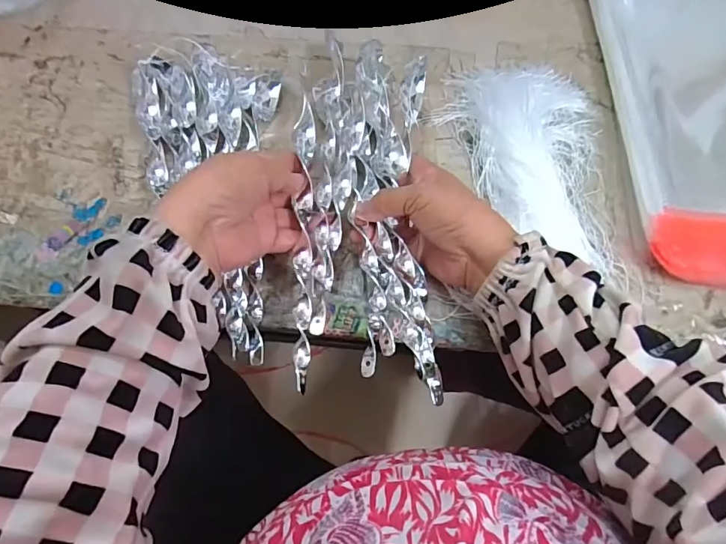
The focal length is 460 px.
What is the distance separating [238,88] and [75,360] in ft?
1.044

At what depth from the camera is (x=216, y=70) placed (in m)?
0.452

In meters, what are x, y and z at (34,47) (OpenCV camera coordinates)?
(-0.359, -0.246, 0.502)

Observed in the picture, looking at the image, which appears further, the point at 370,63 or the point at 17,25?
the point at 17,25

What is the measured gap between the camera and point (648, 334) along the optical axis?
0.264m

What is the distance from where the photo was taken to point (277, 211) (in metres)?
0.361

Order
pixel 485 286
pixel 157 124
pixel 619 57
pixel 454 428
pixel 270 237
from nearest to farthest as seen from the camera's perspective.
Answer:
1. pixel 485 286
2. pixel 270 237
3. pixel 157 124
4. pixel 619 57
5. pixel 454 428

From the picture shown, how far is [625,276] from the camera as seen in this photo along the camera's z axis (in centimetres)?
38.1

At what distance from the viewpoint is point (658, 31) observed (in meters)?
0.561

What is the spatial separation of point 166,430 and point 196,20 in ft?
1.546

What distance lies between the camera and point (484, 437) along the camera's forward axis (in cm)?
96.9

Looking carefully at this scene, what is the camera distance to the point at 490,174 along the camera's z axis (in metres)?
0.416

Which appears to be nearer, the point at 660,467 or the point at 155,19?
the point at 660,467

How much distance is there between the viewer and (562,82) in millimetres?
458

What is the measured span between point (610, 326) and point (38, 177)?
491mm

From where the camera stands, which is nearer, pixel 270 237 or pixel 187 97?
pixel 270 237

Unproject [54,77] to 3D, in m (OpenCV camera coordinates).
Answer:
(-0.326, -0.206, 0.484)

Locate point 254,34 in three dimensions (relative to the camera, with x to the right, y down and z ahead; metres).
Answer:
(-0.121, -0.266, 0.512)

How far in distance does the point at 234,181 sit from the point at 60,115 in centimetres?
29.9

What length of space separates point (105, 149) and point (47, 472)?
0.338 metres

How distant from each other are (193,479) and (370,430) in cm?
58.0

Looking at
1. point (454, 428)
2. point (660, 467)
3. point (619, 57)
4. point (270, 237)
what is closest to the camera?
point (660, 467)

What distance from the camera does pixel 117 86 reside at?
478 mm
